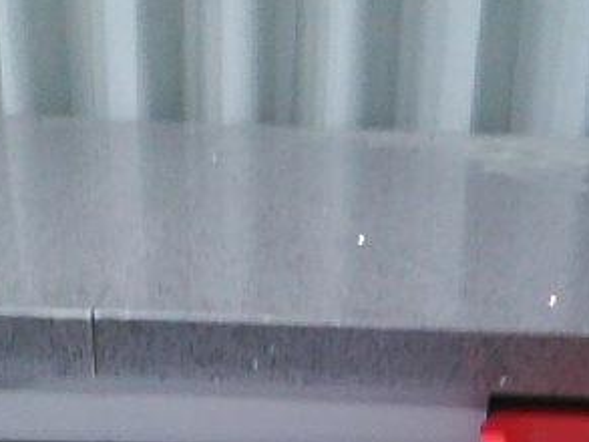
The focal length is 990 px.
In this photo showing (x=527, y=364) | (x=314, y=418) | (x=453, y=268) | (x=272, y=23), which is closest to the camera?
(x=527, y=364)

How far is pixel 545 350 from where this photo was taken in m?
0.53

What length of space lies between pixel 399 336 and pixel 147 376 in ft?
0.47

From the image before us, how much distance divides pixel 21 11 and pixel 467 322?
644 millimetres

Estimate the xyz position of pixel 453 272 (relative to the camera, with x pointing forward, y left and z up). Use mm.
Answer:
(618, -100, -32)

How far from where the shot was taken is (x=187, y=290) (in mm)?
583

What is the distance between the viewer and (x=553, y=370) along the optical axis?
1.756 ft

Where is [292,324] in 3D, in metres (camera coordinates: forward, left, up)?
(0.539, 0.001, -0.057)

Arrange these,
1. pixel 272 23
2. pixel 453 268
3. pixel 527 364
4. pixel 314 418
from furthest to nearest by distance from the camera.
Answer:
pixel 272 23, pixel 453 268, pixel 314 418, pixel 527 364

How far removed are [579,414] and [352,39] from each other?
0.54 meters

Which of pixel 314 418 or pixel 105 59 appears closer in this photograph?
pixel 314 418

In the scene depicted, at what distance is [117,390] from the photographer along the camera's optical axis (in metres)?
0.57

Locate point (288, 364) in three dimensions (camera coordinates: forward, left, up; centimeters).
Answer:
(54.6, 0.3, -8.0)

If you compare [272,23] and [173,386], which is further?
[272,23]

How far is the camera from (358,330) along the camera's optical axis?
538 mm

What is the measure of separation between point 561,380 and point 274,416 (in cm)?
16.7

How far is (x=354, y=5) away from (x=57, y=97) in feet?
1.04

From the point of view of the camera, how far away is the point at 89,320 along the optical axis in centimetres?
54.4

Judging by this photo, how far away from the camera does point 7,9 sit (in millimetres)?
1002

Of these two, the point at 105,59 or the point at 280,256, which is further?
the point at 105,59

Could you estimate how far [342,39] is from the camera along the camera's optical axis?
3.274 feet

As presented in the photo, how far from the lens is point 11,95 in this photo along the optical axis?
3.342 feet

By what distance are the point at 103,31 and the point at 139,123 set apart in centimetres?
9.6
